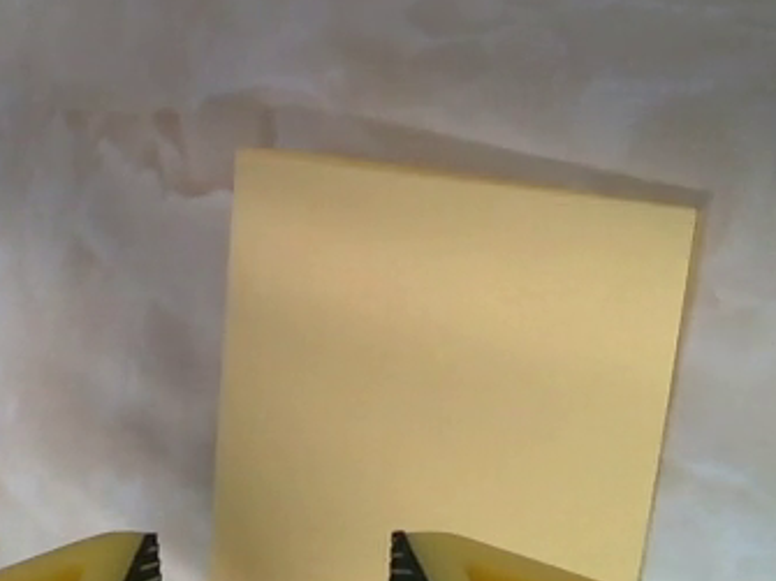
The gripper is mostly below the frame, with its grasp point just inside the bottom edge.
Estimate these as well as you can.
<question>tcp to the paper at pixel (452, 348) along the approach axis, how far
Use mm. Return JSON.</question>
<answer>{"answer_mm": 84}</answer>
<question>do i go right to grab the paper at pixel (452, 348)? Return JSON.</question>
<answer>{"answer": true}</answer>
